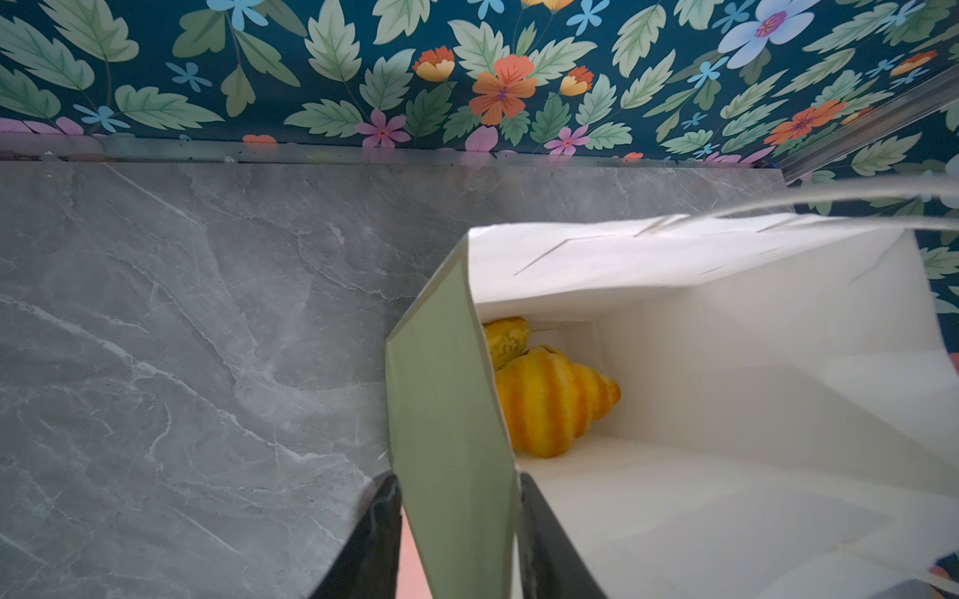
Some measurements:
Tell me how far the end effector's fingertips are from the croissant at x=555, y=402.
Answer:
16.5 cm
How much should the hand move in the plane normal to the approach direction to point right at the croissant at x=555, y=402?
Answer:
right 7.1 cm, down 8.2 cm
